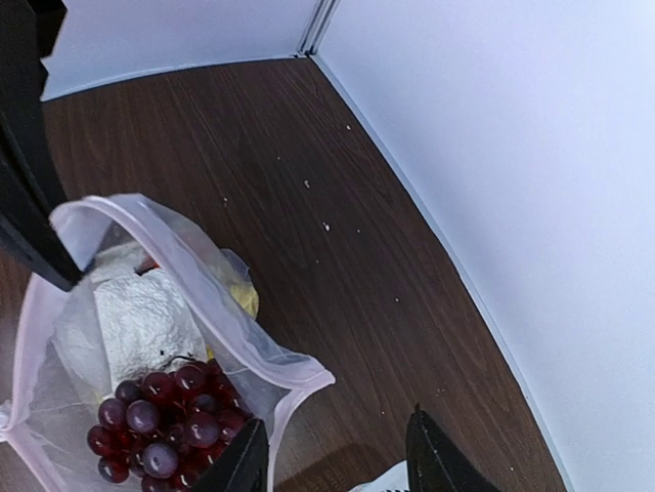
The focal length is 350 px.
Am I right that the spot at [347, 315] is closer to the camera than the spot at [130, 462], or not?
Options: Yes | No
No
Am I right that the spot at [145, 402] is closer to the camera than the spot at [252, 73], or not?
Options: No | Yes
Yes
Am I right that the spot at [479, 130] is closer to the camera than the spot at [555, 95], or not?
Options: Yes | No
No
